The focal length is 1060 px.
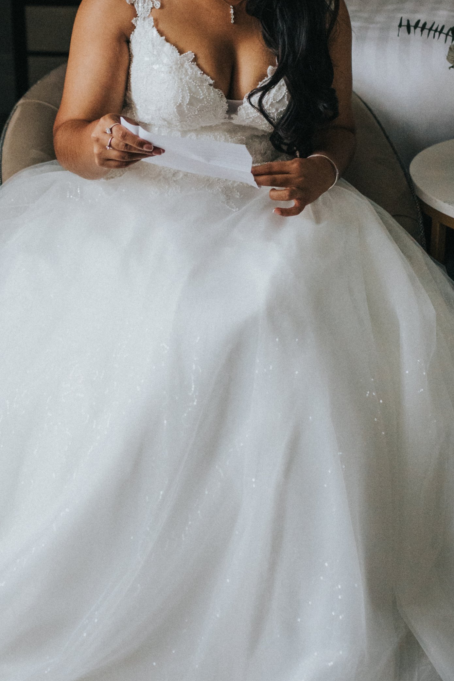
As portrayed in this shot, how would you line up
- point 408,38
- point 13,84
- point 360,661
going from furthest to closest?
point 13,84 > point 408,38 > point 360,661

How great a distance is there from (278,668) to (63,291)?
0.65 metres

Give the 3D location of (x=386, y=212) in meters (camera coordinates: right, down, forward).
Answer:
(0.29, -0.24, 1.94)

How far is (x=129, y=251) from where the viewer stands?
1.66 meters

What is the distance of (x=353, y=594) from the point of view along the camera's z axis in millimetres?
1534

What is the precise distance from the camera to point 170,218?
1.72m

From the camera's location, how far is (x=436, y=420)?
1.63 m

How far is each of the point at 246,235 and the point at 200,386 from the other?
283mm

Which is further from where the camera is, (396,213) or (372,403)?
(396,213)

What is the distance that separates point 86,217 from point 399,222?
77cm

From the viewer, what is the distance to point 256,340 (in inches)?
60.9

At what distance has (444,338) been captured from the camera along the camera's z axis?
1.71 m

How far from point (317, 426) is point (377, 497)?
0.48ft

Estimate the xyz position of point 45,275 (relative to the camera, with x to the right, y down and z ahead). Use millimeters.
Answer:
(-290, -104, 1679)

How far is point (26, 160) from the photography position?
2150mm

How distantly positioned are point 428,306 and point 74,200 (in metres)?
0.62

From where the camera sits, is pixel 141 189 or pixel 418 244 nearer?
pixel 141 189

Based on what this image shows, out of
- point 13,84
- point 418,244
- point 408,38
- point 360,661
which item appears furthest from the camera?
point 13,84

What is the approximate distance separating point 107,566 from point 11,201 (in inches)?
26.2

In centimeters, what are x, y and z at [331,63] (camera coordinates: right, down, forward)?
(20, -53, 197)

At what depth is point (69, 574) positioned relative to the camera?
5.16 ft

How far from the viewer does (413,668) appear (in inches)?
64.0

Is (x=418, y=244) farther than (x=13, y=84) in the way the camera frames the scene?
No
